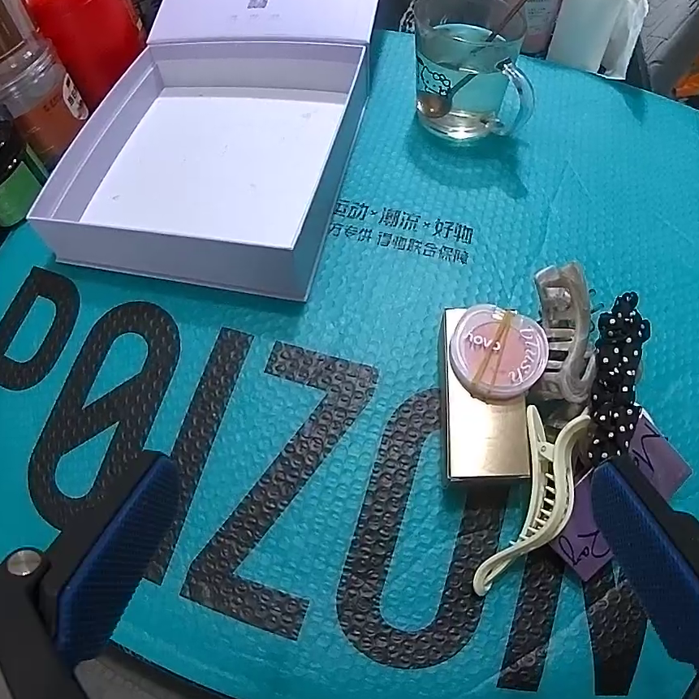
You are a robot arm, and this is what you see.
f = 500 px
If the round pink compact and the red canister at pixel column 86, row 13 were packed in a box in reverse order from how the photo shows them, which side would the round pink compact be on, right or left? Left
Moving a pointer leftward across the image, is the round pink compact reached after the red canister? No
